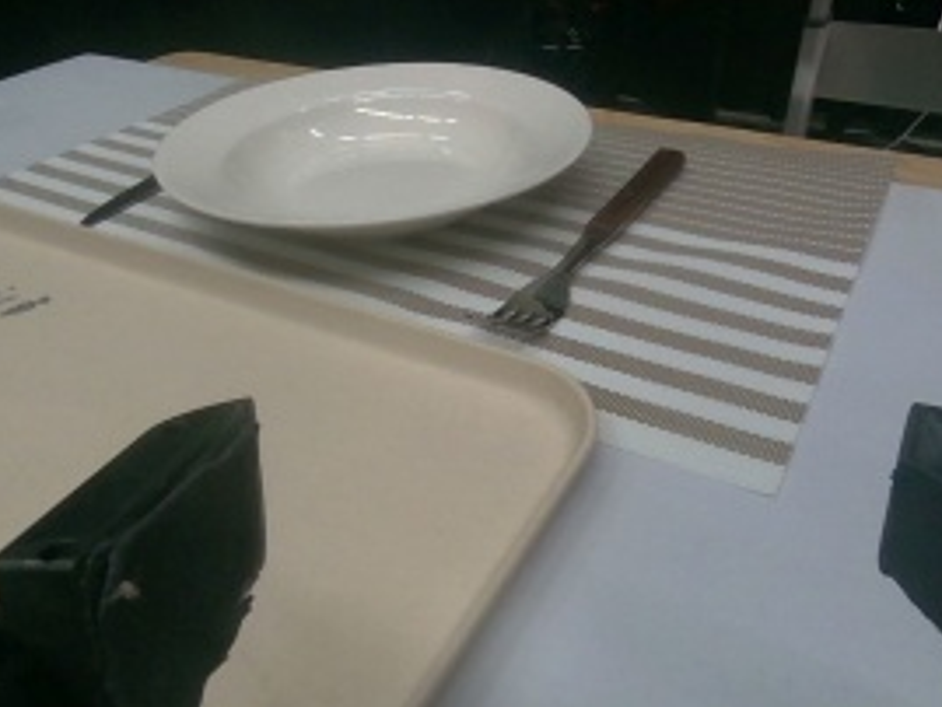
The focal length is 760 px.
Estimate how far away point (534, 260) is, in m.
0.34
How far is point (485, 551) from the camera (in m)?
0.21
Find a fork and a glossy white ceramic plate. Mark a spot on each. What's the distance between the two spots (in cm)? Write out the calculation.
Fork: pixel (537, 306), depth ~ 30.7 cm
Glossy white ceramic plate: pixel (358, 148), depth ~ 43.0 cm
Gap in the image plane ~ 14.1 cm
Depth gap = 43.0 - 30.7 = 12.3 cm
Straight-line distance = sqrt(gap in the image plane**2 + depth gap**2) = sqrt(14.1**2 + 12.3**2) = 18.7 cm
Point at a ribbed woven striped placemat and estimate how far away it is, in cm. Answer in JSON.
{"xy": [691, 341], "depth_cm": 28.8}
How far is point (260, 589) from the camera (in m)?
0.20
